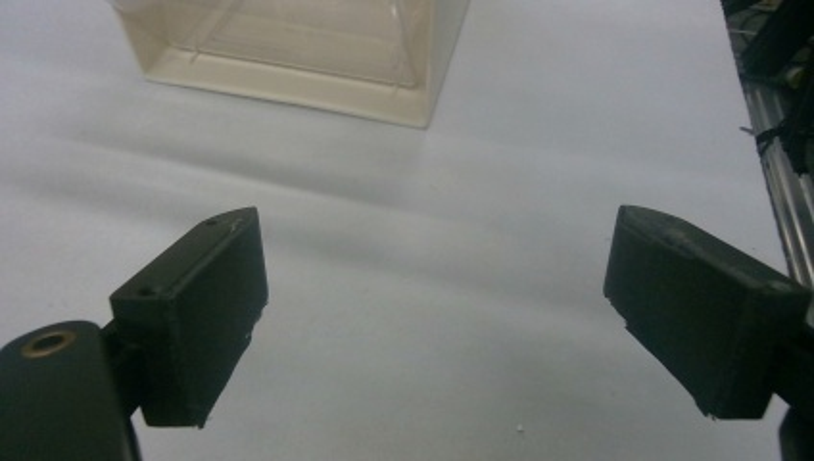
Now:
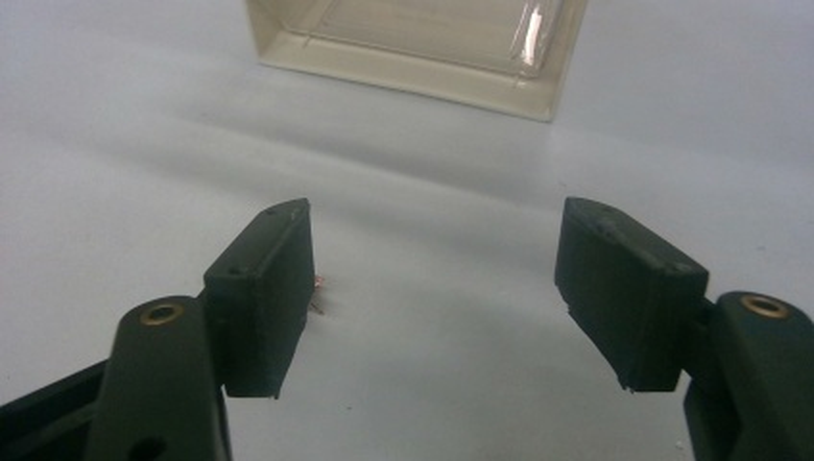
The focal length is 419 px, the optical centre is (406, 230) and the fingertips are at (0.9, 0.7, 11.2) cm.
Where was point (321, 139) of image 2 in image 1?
[203, 154]
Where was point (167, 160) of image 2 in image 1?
[43, 181]
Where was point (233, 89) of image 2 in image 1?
[117, 106]
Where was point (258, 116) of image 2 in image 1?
[141, 133]
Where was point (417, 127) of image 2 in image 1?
[298, 139]
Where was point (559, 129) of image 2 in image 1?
[434, 135]
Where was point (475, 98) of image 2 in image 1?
[353, 108]
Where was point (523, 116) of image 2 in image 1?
[400, 123]
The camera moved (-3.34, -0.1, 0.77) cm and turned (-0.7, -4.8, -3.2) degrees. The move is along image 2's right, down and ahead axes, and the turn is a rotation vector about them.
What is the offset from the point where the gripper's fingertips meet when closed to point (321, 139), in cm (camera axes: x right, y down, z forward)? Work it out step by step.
Same point in image 1: (203, 154)
Lens distortion: small
Corrected for the turn = (203, 154) rotated by (0.7, 4.8, 3.2) degrees = (249, 142)
Disparity in x = 249 - 321 = -72 px
Pixels from centre = 249 - 406 = -157 px
Depth = (focal length * move right - pixels from centre * move ahead) / disparity = (419 * (-3.34) - (-157) * 0.77) / (-72) = (-1399.46 - (-120.89)) / (-72) = -1278.57 / (-72) = 17.8 cm
Right of the camera = (x - centre x) * depth / focal length = (321 - 406) * 17.8 / 419 = -3.6 cm
Down from the camera = (y - centre y) * depth / focal length = (139 - 230) * 17.8 / 419 = -3.9 cm
From the fingertips = (right, down, depth) - fingertips = (-3.6, -3.9, 17.8) - (0.9, 0.7, 11.2) = (-4.5, -4.6, 6.6) cm
Between the fingers? no
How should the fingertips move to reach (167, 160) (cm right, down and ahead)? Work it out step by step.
Same point in image 1: (43, 181)
Lens distortion: small
Corrected for the turn = (43, 181) rotated by (0.7, 4.8, 3.2) degrees = (103, 161)
Disparity in x = 103 - 167 = -64 px
Pixels from centre = 103 - 406 = -303 px
Depth = (focal length * move right - pixels from centre * move ahead) / disparity = (419 * (-3.34) - (-303) * 0.77) / (-64) = (-1399.46 - (-233.31)) / (-64) = -1166.15 / (-64) = 18.2 cm
Right of the camera = (x - centre x) * depth / focal length = (167 - 406) * 18.2 / 419 = -10.4 cm
Down from the camera = (y - centre y) * depth / focal length = (160 - 230) * 18.2 / 419 = -3.0 cm
From the fingertips = (right, down, depth) - fingertips = (-10.4, -3.0, 18.2) - (0.9, 0.7, 11.2) = (-11.3, -3.7, 7.0) cm
Between the fingers? no
